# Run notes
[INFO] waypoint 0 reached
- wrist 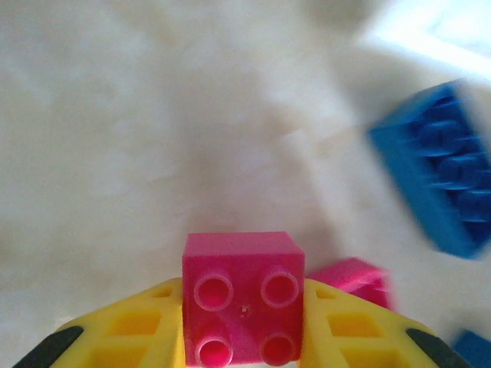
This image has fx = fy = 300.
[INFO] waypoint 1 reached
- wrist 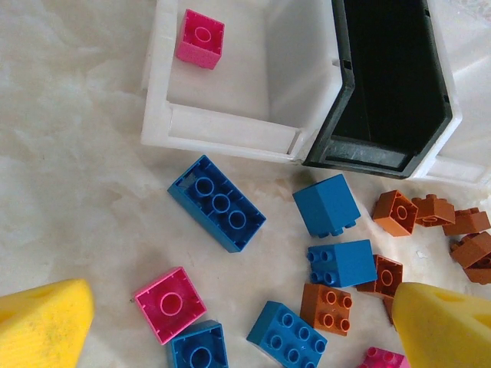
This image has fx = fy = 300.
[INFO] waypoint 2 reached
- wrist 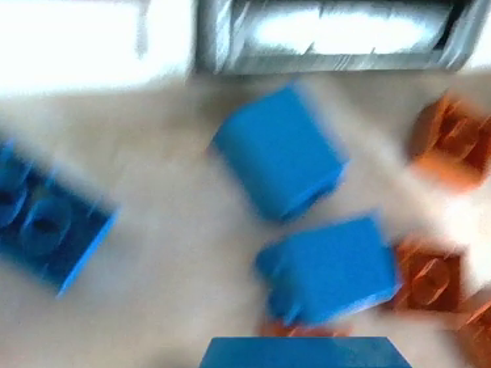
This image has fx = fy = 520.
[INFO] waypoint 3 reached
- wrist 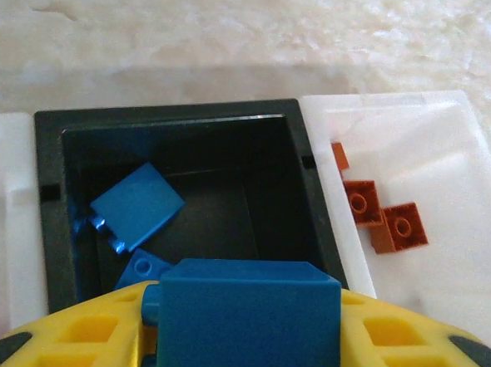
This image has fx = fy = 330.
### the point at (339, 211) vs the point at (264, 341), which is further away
The point at (339, 211).

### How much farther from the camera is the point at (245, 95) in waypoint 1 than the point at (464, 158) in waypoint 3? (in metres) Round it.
0.05 meters.

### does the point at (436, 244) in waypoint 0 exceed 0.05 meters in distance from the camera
Yes.

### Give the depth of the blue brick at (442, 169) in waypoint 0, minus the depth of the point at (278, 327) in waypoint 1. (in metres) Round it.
-0.09 meters.

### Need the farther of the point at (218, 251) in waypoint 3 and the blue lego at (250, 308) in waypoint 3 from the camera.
The point at (218, 251) in waypoint 3.

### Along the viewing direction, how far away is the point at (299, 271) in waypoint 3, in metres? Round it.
0.08 meters.

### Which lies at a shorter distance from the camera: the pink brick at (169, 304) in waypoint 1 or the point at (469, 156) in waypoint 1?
The pink brick at (169, 304) in waypoint 1.

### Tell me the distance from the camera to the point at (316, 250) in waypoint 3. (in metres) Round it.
0.15 meters.

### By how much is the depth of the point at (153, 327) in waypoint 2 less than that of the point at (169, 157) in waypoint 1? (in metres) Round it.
0.03 meters.

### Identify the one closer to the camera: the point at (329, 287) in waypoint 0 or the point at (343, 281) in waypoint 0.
The point at (329, 287) in waypoint 0.

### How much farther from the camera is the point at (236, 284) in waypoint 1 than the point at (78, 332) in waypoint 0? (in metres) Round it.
0.16 meters.

